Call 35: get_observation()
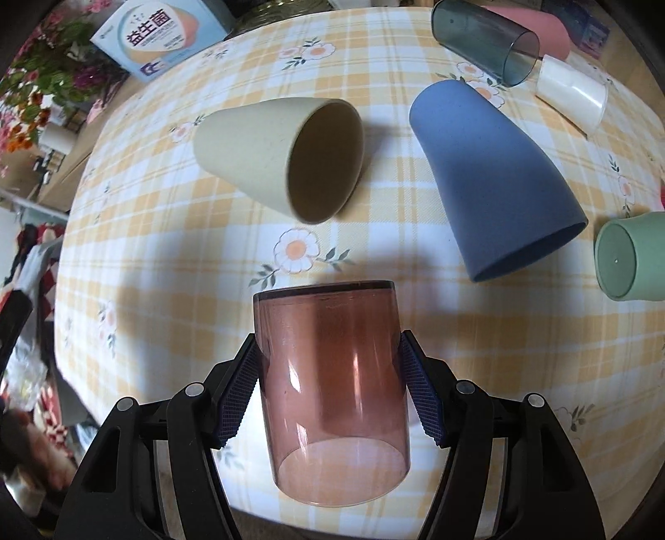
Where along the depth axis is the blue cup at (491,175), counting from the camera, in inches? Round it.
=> 3 inches.
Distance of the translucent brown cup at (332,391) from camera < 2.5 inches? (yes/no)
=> No.
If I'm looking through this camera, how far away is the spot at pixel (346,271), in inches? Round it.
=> 6 inches.
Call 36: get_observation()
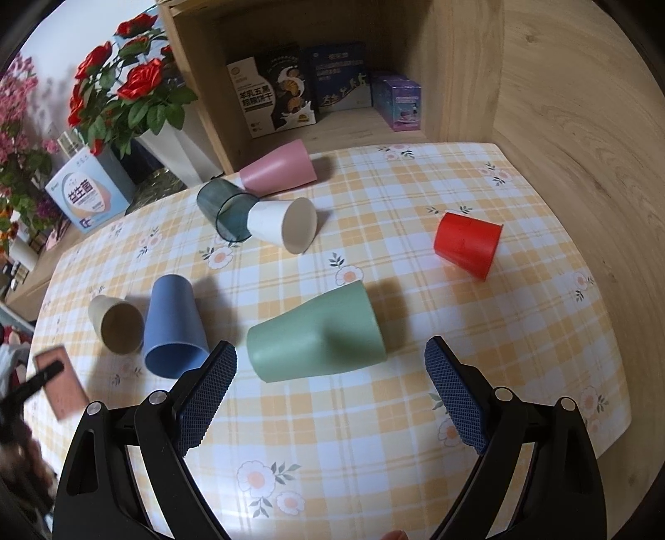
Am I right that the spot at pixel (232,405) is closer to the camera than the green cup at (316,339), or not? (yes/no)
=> No.
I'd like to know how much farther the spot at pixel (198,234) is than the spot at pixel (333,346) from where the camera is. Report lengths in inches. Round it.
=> 7 inches.
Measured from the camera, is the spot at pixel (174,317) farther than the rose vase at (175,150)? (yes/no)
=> No.
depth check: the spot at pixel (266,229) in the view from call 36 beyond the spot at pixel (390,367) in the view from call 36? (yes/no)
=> Yes.
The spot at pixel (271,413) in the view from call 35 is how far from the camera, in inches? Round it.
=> 4 inches.
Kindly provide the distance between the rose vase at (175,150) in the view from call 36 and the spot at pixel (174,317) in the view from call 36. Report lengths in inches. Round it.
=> 14 inches.
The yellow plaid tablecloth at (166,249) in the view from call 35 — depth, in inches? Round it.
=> 8 inches.
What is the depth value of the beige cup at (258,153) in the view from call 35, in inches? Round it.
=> 4 inches.
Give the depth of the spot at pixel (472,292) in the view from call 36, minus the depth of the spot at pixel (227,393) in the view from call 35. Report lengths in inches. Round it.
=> 7 inches.
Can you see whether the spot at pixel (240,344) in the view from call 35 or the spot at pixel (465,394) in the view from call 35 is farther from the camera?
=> The spot at pixel (240,344) in the view from call 35.
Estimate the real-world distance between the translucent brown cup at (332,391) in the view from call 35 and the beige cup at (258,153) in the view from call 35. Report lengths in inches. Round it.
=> 4 inches.
